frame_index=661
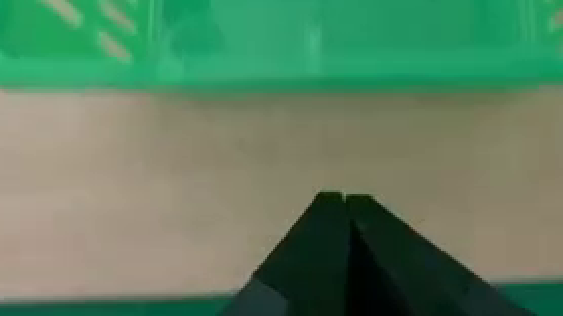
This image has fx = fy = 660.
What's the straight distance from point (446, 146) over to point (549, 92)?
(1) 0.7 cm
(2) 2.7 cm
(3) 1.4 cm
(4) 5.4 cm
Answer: (2) 2.7 cm
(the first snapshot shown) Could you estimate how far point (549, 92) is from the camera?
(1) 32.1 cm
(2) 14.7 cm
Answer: (2) 14.7 cm
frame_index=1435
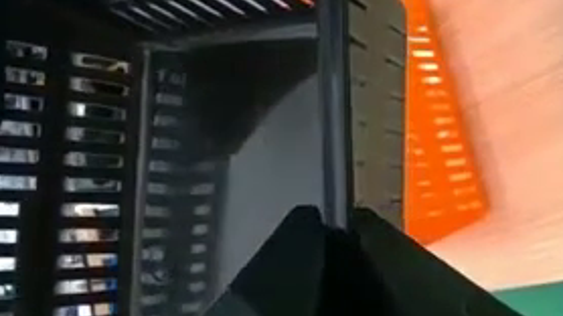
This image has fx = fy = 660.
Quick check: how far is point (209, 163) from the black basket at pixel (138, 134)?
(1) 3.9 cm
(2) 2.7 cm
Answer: (2) 2.7 cm
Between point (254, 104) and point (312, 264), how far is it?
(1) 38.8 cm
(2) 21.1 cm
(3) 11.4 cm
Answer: (3) 11.4 cm
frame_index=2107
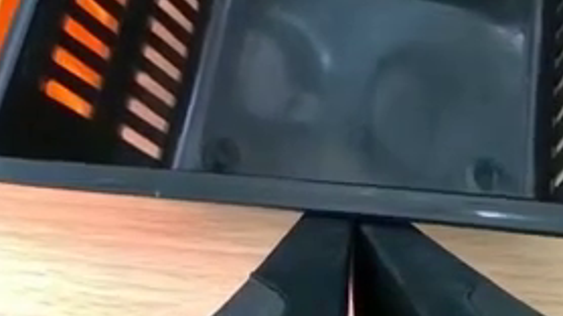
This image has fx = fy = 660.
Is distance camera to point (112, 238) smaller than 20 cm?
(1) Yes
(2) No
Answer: (1) Yes
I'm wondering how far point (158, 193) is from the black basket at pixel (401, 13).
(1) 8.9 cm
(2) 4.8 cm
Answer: (1) 8.9 cm
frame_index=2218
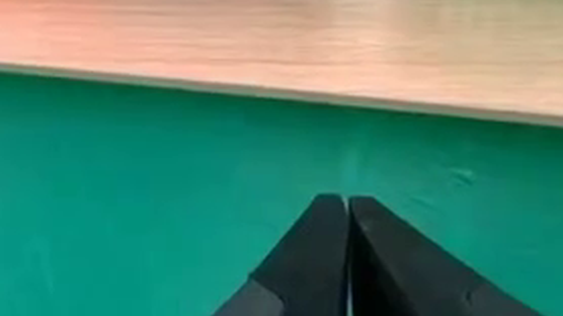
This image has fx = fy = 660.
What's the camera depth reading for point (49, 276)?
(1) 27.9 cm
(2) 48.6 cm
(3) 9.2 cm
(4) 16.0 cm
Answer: (1) 27.9 cm
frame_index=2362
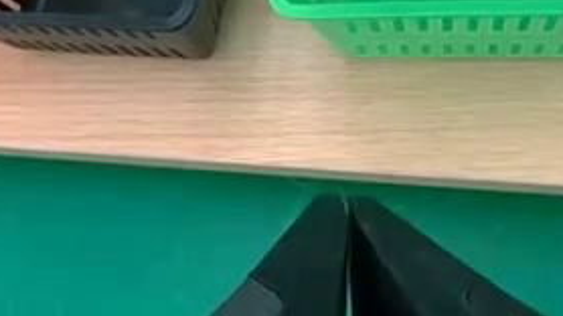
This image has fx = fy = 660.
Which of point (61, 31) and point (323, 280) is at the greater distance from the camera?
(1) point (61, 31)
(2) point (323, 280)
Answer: (1) point (61, 31)
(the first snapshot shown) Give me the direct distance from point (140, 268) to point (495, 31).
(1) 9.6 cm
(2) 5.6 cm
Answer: (1) 9.6 cm
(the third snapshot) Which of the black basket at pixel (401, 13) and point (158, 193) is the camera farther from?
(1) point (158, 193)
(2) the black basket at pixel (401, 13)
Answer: (2) the black basket at pixel (401, 13)
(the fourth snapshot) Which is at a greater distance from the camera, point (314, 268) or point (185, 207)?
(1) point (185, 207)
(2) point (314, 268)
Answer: (1) point (185, 207)
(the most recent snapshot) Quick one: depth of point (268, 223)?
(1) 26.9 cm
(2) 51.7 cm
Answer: (1) 26.9 cm
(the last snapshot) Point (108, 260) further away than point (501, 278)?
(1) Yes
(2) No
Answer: (1) Yes
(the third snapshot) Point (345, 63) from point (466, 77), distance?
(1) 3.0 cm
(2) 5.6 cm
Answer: (1) 3.0 cm
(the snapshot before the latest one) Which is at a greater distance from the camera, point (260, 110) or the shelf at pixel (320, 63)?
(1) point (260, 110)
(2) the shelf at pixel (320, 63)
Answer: (1) point (260, 110)
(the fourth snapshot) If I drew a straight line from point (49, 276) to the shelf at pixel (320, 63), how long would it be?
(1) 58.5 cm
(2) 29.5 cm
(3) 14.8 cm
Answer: (3) 14.8 cm
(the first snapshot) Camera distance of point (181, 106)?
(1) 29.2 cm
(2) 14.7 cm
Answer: (2) 14.7 cm
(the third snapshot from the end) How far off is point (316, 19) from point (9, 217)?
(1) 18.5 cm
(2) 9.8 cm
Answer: (2) 9.8 cm
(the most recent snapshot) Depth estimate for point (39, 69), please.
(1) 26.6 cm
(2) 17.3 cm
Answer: (1) 26.6 cm
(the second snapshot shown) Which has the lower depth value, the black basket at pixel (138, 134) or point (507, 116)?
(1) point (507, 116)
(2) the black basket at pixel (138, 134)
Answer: (2) the black basket at pixel (138, 134)
